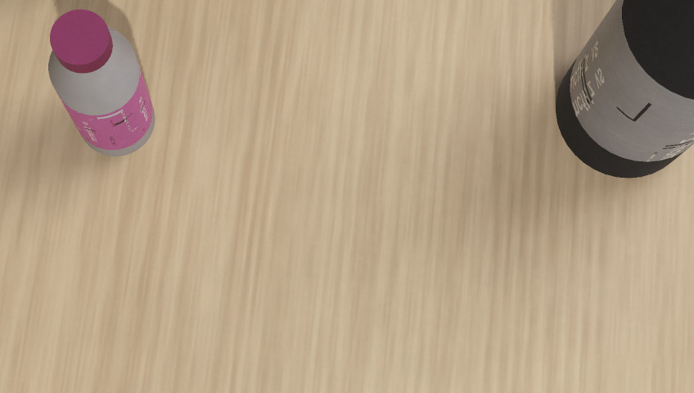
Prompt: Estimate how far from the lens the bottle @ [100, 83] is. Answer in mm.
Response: Estimated at 639 mm.

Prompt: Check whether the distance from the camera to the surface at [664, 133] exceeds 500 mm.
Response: Yep.

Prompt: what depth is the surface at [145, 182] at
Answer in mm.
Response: Maybe 746 mm.

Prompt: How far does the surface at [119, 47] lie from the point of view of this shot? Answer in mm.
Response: Close to 643 mm.

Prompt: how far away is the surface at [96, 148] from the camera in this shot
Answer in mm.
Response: Looks like 739 mm.

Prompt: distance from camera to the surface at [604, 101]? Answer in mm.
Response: 678 mm.

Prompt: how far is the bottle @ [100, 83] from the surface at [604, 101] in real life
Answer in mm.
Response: I get 277 mm.

